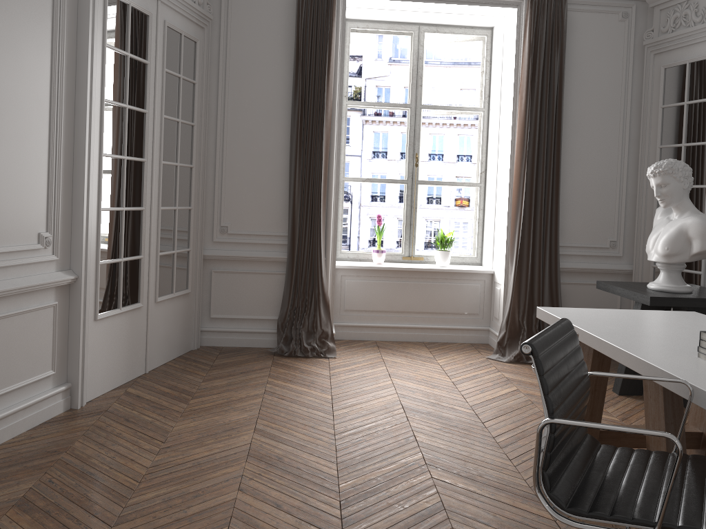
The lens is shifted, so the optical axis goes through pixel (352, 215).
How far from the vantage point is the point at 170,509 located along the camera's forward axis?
249 centimetres

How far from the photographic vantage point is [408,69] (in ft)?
28.8

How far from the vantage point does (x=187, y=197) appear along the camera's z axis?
4.82 meters

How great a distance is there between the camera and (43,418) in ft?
11.0

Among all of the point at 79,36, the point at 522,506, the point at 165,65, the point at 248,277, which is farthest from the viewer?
the point at 248,277

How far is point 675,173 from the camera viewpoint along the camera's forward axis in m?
4.16

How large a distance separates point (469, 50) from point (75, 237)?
21.8ft

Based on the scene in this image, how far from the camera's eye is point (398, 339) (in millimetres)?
5623

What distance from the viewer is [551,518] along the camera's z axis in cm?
254

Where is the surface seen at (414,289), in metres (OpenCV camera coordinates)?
(0.57, 0.69, 5.64)

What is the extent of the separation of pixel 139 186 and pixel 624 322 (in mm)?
3097

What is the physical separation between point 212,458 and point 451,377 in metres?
2.11

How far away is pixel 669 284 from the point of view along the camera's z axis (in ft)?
13.7

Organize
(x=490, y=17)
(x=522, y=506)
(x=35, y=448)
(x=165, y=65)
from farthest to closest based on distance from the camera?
(x=490, y=17) > (x=165, y=65) > (x=35, y=448) > (x=522, y=506)

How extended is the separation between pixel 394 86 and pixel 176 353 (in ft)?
17.6

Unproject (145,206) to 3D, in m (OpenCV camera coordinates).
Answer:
(-1.43, -0.06, 4.20)

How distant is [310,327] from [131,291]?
1.55m

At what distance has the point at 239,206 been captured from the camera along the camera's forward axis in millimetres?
5173

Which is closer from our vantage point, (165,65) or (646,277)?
(165,65)

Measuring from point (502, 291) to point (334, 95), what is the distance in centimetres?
224

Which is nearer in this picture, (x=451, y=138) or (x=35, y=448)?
(x=35, y=448)

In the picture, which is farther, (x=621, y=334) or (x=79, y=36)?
(x=79, y=36)

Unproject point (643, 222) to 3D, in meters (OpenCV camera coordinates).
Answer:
(2.49, 0.07, 5.22)
